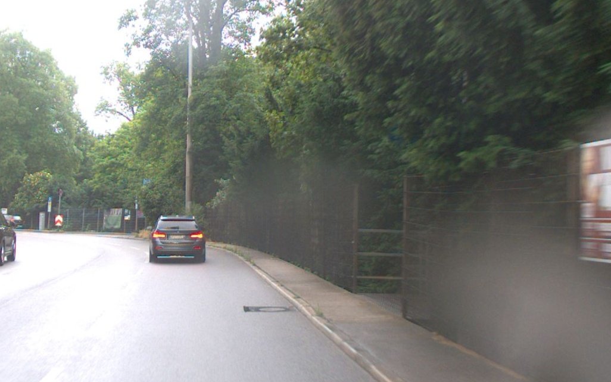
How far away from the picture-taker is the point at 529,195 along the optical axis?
882cm

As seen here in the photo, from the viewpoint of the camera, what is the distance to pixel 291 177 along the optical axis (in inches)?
1283

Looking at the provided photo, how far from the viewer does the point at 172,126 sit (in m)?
56.7

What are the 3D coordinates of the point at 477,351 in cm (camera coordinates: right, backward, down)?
(178, -1016, 158)

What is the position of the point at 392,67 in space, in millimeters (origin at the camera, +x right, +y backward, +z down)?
(1014, -11533, -1394)

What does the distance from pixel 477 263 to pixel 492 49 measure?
3557 mm

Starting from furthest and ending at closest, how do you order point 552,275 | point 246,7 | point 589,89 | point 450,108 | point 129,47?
point 129,47, point 246,7, point 450,108, point 589,89, point 552,275

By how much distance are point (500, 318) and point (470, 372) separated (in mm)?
805

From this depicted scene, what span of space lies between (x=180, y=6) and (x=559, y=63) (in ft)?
147

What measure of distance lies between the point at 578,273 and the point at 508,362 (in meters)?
1.28

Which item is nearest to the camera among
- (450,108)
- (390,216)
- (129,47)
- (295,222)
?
(450,108)

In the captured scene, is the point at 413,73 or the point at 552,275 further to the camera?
the point at 413,73

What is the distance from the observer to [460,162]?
10.2m

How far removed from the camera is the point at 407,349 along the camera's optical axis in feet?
33.8

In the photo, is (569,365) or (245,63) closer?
(569,365)

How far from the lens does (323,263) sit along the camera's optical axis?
21809 millimetres

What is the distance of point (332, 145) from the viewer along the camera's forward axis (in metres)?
19.5

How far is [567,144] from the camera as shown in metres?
9.23

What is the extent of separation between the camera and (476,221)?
10419 millimetres

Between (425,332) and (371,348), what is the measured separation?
56.6 inches

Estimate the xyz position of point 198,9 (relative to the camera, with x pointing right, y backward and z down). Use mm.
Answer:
(-5916, -52817, -9525)

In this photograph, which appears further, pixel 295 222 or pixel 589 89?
pixel 295 222

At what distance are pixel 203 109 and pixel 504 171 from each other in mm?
42859
